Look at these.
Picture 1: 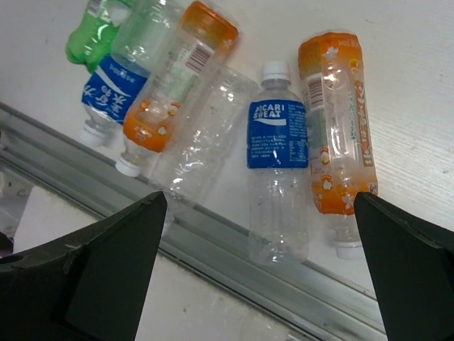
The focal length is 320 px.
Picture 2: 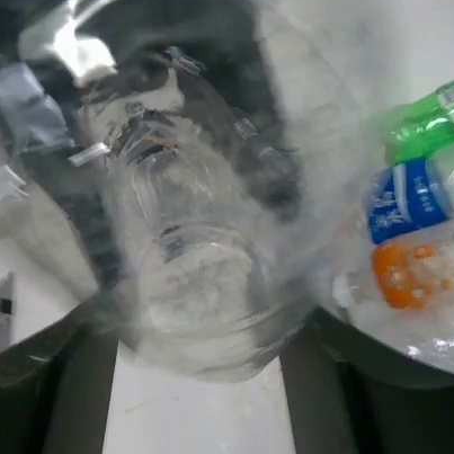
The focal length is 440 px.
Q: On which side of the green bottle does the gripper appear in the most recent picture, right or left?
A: Left
